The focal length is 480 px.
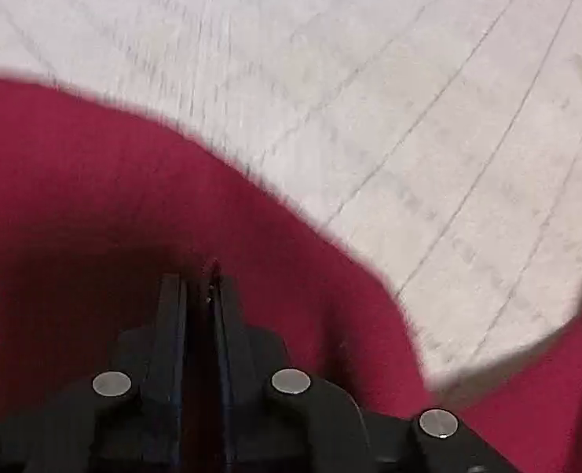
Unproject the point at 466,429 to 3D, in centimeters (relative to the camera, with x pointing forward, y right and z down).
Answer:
(7.6, 3.1, 3.4)

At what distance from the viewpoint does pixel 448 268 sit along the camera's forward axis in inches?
6.29

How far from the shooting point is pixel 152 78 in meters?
0.187

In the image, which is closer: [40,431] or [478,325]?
[40,431]

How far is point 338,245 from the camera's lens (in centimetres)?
13.8

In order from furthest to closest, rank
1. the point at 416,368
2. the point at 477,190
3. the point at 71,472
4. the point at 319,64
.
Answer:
the point at 319,64, the point at 477,190, the point at 416,368, the point at 71,472

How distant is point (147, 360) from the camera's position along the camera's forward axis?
87 millimetres

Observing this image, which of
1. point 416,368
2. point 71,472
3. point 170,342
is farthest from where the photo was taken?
point 416,368

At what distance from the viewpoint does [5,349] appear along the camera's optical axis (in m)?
0.122

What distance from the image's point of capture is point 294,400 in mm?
78

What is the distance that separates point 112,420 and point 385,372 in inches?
2.76

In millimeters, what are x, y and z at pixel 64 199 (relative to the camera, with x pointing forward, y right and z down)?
(147, -74, -11)

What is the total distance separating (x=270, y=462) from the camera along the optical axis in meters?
0.071

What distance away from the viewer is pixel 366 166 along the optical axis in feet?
0.577

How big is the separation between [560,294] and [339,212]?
89 millimetres

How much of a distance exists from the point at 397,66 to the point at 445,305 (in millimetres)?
108

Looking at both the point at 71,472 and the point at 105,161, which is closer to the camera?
the point at 71,472

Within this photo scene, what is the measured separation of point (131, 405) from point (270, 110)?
5.34 inches

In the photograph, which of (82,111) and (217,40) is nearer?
(82,111)

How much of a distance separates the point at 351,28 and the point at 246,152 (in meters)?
0.090

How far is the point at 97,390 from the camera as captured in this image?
0.245ft

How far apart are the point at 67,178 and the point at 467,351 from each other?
14.4cm

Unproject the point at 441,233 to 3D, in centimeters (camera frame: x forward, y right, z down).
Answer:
(16.6, 5.3, 0.0)
